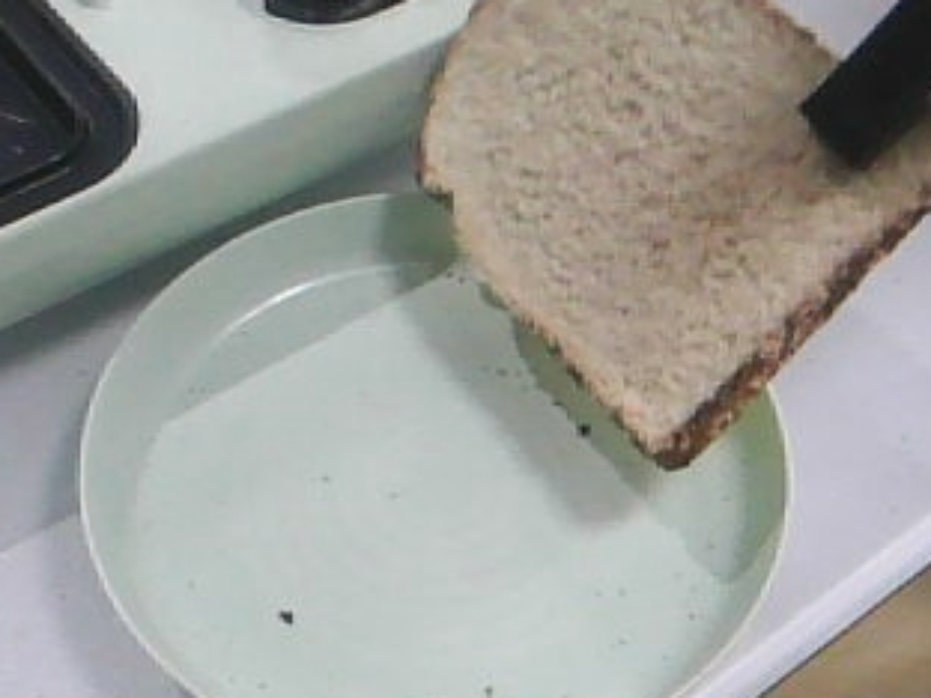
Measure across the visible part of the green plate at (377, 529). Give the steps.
Actual size ≈ 17.9 cm
Edges: (125, 338), (698, 677)
Apparent size = √((698 - 125)² + (677 - 338)²) = 666 px
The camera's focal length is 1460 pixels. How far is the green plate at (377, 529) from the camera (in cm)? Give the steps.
Depth = focal length × actual size / apparent size = 1460 × 17.9 / 666 = 39.2 cm
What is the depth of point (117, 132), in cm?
38.5
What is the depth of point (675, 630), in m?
0.379
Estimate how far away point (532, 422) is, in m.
0.413
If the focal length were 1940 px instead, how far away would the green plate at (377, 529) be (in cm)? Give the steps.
Depth = focal length × actual size / apparent size = 1940 × 17.9 / 666 = 52.1 cm
